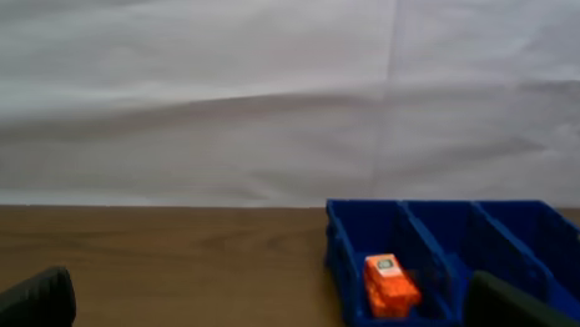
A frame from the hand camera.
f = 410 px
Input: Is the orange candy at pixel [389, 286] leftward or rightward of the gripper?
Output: Right.
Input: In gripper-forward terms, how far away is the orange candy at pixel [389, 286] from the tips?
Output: 0.249 m.
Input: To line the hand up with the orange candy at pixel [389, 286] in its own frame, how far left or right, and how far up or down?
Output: 0.119 m to the right, 0.246 m down.
